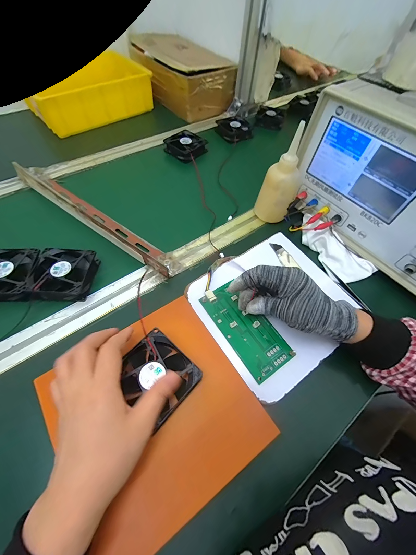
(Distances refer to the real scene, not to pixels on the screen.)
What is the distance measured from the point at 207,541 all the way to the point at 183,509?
0.037m

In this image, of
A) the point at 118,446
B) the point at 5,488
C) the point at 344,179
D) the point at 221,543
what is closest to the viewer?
the point at 118,446

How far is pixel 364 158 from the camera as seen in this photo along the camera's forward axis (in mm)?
331

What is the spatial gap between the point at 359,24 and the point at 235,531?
75.4 cm

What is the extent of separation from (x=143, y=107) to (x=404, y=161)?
2.079ft

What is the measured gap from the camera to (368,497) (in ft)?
0.618

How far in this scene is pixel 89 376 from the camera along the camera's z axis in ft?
0.693

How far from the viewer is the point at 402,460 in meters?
0.656

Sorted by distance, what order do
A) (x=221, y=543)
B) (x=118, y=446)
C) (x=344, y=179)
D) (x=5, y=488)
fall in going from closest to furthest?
1. (x=118, y=446)
2. (x=221, y=543)
3. (x=344, y=179)
4. (x=5, y=488)

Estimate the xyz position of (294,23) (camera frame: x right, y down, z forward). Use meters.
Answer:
(0.182, -0.533, 0.486)

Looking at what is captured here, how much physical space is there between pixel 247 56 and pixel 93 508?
843 millimetres

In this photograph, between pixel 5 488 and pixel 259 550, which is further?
pixel 5 488

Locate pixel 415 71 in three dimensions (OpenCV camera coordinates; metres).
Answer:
(0.270, -0.267, 0.301)

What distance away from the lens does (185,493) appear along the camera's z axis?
0.229 meters

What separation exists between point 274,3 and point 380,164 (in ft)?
1.523

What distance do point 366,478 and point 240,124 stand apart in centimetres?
71.3

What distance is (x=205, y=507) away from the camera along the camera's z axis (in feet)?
0.752

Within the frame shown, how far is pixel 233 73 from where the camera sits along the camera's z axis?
0.608m

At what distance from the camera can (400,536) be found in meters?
0.160

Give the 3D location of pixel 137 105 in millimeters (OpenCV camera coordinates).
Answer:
(-191, -464, 625)

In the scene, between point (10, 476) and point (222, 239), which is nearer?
point (222, 239)

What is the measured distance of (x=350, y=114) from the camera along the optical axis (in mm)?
318

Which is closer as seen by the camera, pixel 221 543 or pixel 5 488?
pixel 221 543
